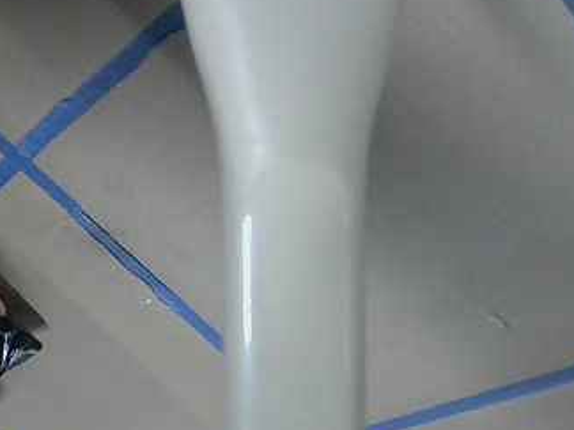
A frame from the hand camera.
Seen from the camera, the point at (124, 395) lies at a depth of 489 mm.
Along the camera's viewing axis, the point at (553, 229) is 335 mm out.
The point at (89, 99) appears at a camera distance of 349 mm.
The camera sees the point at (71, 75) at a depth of 343 mm.
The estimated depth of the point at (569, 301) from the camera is 357 mm.
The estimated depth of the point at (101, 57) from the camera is 333 mm.
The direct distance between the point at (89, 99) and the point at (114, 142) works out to 22 mm.
